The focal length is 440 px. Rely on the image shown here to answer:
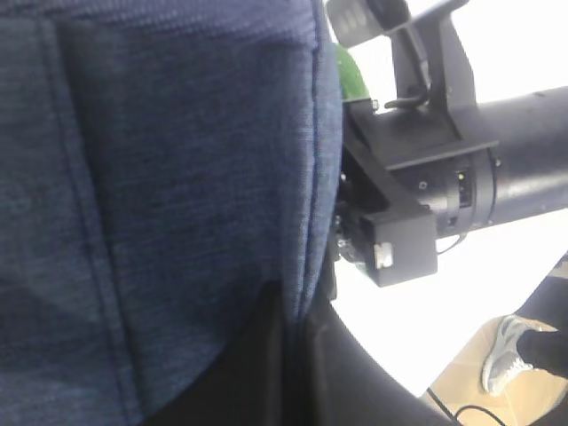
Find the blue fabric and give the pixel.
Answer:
(160, 177)

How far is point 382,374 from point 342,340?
0.012m

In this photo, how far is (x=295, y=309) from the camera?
10.4cm

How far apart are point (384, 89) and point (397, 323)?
0.205 m

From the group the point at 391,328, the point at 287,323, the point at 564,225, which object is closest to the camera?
the point at 287,323

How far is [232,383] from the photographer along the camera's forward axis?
0.072 meters

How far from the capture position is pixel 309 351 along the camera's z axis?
8.5 cm

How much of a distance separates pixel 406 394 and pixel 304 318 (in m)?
0.031

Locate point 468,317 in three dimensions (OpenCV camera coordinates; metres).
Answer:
(0.184, 0.119, 0.439)

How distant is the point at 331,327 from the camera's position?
9.1 cm

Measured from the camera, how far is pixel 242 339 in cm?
8.6

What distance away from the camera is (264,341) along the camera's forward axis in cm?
8.6

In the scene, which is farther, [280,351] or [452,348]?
[452,348]

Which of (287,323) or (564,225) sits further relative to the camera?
(564,225)

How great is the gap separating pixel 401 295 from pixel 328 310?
1.026 ft

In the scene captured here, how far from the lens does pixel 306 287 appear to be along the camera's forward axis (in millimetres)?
109

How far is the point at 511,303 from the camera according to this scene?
1.571ft

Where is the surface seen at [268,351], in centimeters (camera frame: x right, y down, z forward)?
(-0.3, 2.9, 8.2)
